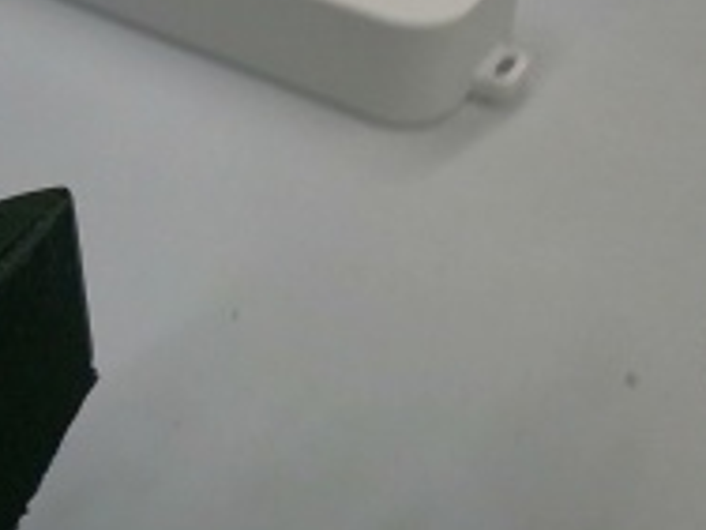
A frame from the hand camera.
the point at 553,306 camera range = 18 cm
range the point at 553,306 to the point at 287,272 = 6 cm
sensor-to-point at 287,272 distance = 18 cm
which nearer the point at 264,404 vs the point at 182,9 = The point at 264,404
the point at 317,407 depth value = 16 cm
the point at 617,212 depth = 20 cm
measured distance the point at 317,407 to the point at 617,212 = 9 cm
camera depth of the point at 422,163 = 21 cm
